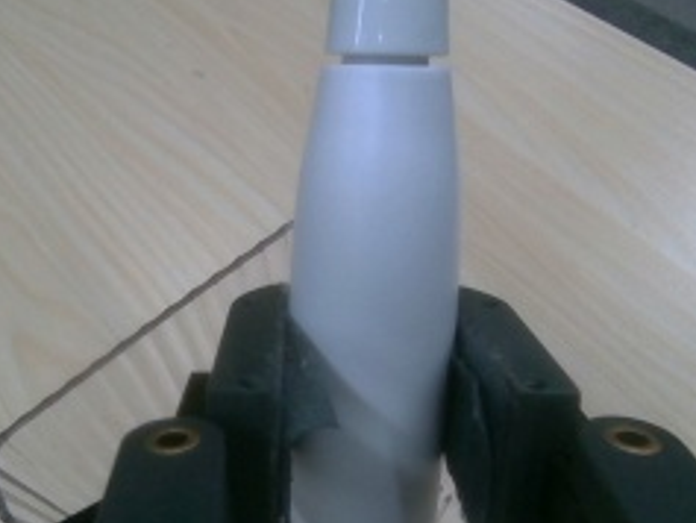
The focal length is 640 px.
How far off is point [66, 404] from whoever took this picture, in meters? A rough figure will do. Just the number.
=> 0.23
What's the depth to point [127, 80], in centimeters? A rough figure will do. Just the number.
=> 35
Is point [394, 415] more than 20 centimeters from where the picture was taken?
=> No.
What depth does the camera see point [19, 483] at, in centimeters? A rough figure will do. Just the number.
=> 22
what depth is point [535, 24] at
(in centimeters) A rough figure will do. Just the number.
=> 38
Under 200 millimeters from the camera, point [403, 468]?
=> Yes.
